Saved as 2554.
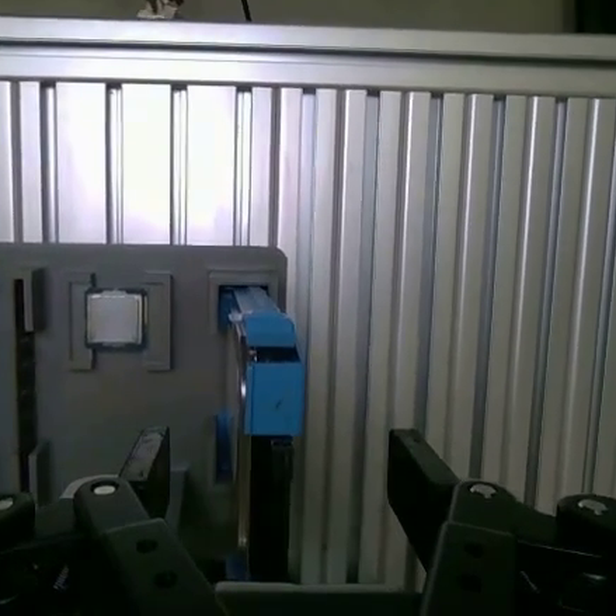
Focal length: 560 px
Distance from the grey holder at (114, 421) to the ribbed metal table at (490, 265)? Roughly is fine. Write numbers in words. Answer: Twenty-six centimetres.
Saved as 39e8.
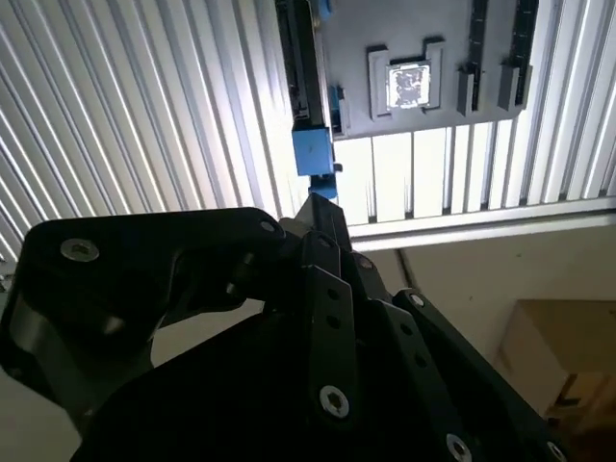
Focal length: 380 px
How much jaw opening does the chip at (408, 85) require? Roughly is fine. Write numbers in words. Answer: Three centimetres.
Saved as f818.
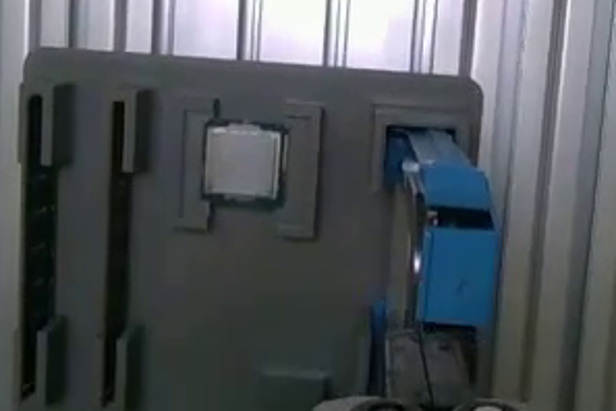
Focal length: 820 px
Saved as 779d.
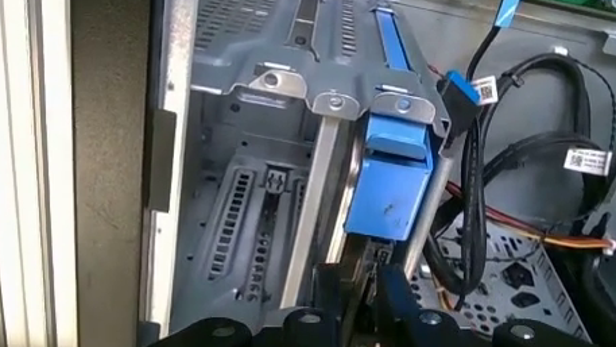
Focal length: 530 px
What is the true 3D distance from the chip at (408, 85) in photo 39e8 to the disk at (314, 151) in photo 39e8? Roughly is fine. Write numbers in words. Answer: Sixteen centimetres.
